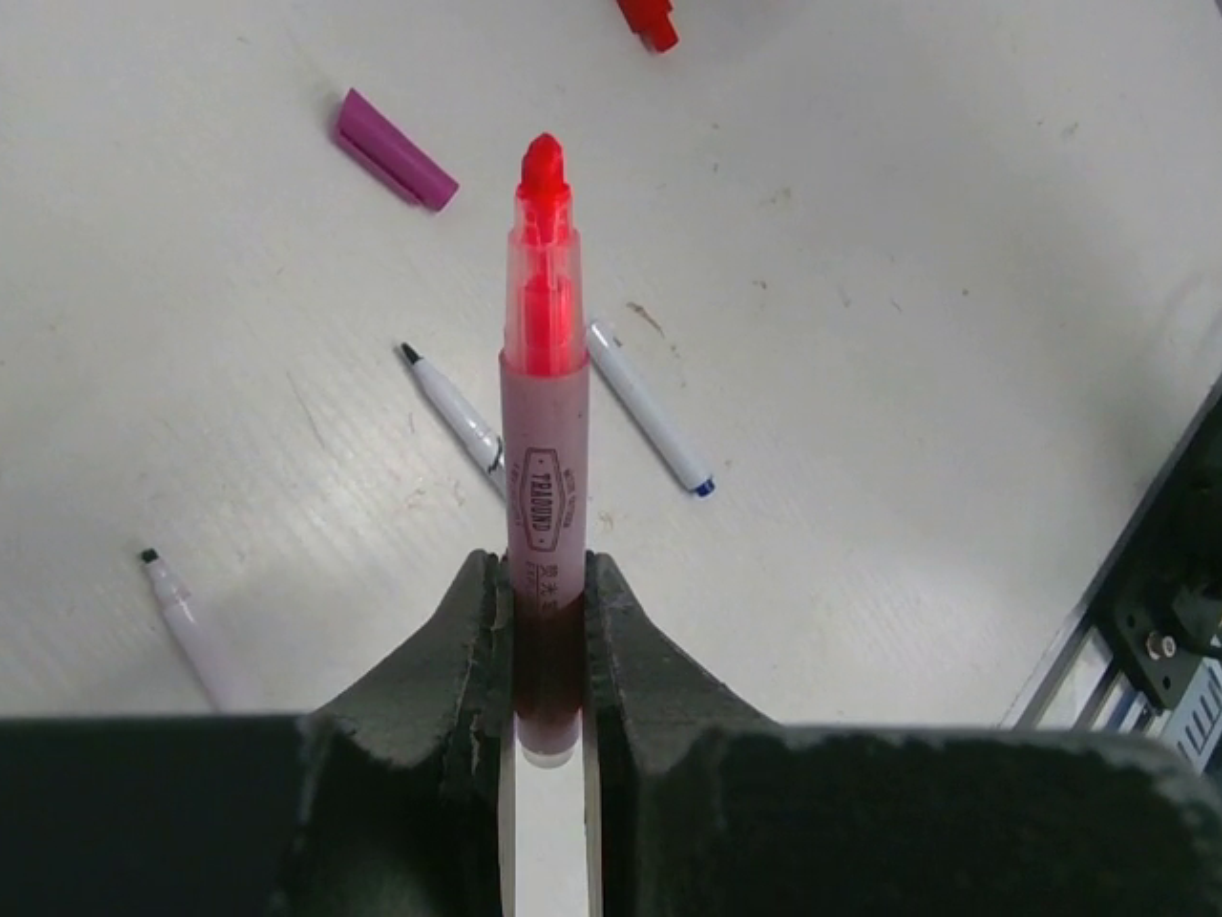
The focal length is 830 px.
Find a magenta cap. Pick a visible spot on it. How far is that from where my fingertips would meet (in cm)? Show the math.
Where the fingertips would meet: at (554, 568), depth ≈ 14.9 cm
Magenta cap: at (369, 138), depth ≈ 24.5 cm
Forward = object depth − fingertip depth = 24.5 − 14.9 = 9.6 cm
Right of the fingertips ≈ -5.6 cm
Down from the fingertips ≈ -11.5 cm
Total distance = √(forward² + right² + down²) = √(9.6² + (-5.6)² + (-11.5)²) = 16.0 cm
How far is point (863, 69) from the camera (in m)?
0.36
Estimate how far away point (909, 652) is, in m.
0.33
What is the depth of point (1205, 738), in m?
0.42
